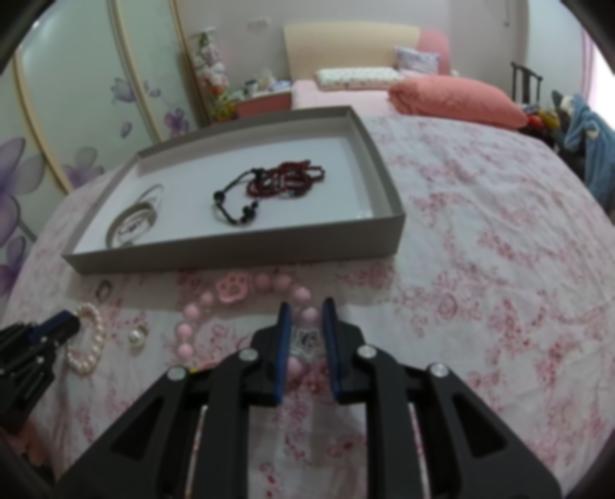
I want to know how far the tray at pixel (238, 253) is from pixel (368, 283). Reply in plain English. Looks like 8.0 cm.
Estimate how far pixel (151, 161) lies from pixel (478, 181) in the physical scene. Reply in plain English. It comes to 43.0 cm.
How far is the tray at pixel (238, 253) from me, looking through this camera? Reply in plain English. 14.1 cm.
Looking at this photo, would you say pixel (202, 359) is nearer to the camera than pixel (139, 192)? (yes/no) Yes
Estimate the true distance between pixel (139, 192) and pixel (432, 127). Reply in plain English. Approximately 41.7 cm.
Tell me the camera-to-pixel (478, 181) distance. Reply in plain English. Roughly 18.8 cm.
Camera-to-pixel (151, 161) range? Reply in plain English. Roughly 28.8 cm from the viewpoint.
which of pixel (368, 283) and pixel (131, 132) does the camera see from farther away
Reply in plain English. The more distant is pixel (131, 132).
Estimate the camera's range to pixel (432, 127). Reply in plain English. About 27.4 cm.
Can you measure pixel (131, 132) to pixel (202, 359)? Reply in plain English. Straight line: 152.9 cm.
